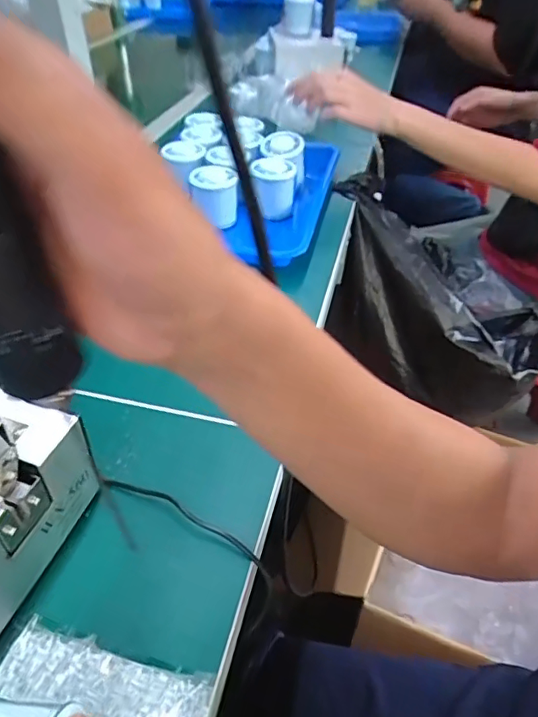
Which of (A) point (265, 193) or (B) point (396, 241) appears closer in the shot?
(A) point (265, 193)

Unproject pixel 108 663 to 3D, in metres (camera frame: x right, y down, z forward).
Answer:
(-0.087, 0.166, 0.284)

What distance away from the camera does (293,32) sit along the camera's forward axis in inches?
39.43

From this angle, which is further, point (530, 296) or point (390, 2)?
point (390, 2)

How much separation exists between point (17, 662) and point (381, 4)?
1931mm

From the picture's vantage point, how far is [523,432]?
1.48 m

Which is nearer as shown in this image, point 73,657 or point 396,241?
point 73,657

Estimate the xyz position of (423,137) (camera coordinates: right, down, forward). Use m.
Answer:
(0.200, -0.286, 0.676)

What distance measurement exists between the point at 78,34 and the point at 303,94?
0.29 m

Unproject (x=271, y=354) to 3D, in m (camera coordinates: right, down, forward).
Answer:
(0.001, -0.001, 0.204)

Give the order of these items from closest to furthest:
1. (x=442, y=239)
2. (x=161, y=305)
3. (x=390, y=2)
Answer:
(x=161, y=305), (x=442, y=239), (x=390, y=2)

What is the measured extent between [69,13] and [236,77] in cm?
64.2

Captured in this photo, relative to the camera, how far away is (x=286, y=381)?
0.21m

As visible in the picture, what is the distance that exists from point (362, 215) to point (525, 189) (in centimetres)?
22.4

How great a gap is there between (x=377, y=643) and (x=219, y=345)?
603mm

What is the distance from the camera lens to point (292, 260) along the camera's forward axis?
0.56m

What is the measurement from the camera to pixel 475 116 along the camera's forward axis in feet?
3.29

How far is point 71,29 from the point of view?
0.60 m

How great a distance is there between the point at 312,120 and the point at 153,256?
0.80 m

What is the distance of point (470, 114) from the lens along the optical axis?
0.99m

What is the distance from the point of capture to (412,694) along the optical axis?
45.5 cm

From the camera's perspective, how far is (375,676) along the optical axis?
479 millimetres

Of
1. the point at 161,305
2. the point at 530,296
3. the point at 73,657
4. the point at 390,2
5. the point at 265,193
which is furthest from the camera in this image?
the point at 390,2
